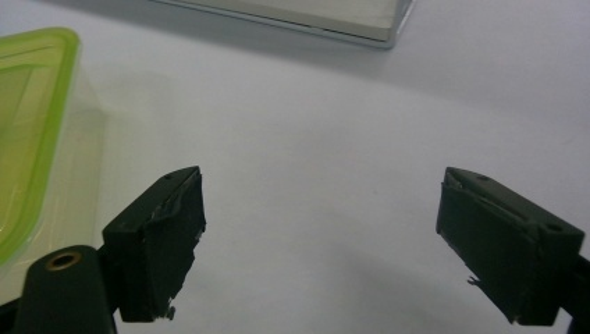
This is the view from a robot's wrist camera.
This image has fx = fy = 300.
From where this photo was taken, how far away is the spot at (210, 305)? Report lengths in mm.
~132 mm
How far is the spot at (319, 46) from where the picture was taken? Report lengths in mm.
~230 mm
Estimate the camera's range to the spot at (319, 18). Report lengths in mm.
~227 mm
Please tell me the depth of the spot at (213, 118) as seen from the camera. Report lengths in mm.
~196 mm
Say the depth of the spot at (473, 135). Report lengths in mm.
~173 mm
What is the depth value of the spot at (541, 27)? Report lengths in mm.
~223 mm
